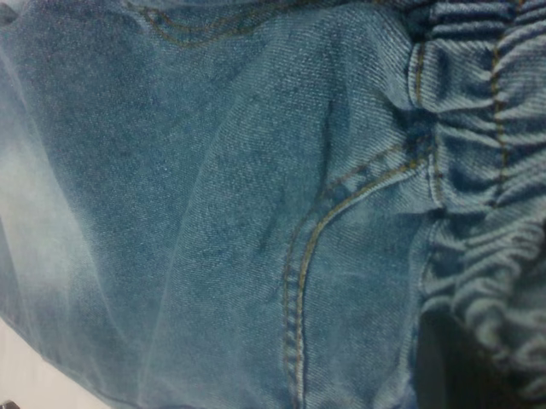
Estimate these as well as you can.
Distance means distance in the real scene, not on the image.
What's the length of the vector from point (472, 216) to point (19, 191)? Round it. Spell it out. twelve inches
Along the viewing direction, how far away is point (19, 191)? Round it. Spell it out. fourteen inches
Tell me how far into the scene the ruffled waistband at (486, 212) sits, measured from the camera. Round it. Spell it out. five inches
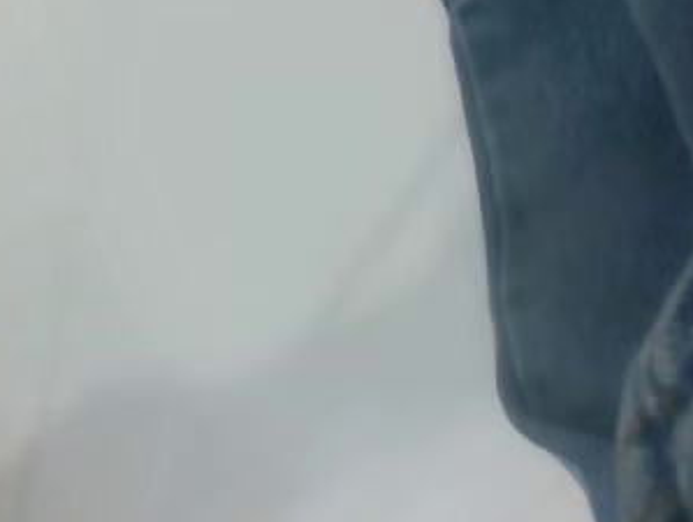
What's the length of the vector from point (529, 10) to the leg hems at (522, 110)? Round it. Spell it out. one inch
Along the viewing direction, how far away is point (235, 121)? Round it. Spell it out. nineteen inches
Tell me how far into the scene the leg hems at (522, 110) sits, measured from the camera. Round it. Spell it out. sixteen inches
